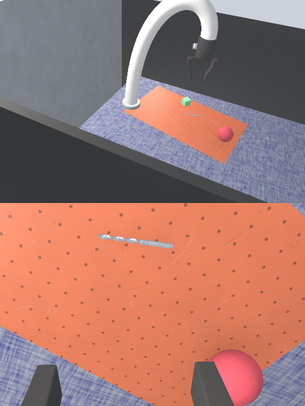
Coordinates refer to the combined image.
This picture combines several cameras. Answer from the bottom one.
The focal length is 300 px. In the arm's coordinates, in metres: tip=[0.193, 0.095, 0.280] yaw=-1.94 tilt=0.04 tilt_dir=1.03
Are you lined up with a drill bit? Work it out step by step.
Drill bit: pixel (140, 241)
Where the gripper would land: (131, 232)
Error right in the image ≈ 0.010 m
Error up in the image ≈ -0.008 m
Image right, in the arm's axes = (cos(yaw), sin(yaw)) = (cos(-1.94), sin(-1.94)) = (-0.361, -0.933)
Image up, in the arm's axes = (-sin(yaw), cos(yaw)) = (0.933, -0.361)
Move = error right * image right + error up * image up = 0.010 * (-0.361, -0.933) + (-0.008) * (0.933, -0.361) = (-0.011, -0.006) m
Target = tip + move = (0.193, 0.095) + (-0.011, -0.006) = (0.182, 0.089) m
Length of the move = sqrt((-0.011)^2 + (-0.006)^2) = 0.013 m
Lined up (within 0.02 m)? 0.013 < 0.02, so yes
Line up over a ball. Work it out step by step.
Ball: pixel (239, 375)
Where the gripper would land: (131, 232)
Error right in the image ≈ 0.119 m
Error up in the image ≈ -0.144 m
Image right, in the arm's axes = (cos(yaw), sin(yaw)) = (cos(-1.94), sin(-1.94)) = (-0.361, -0.933)
Image up, in the arm's axes = (-sin(yaw), cos(yaw)) = (0.933, -0.361)
Move = error right * image right + error up * image up = 0.119 * (-0.361, -0.933) + (-0.144) * (0.933, -0.361) = (-0.177, -0.059) m
Target = tip + move = (0.193, 0.095) + (-0.177, -0.059) = (0.016, 0.036) m
Length of the move = sqrt((-0.177)^2 + (-0.059)^2) = 0.187 m
Lined up before the move (within 0.02 m)? 0.187 >= 0.02, so no
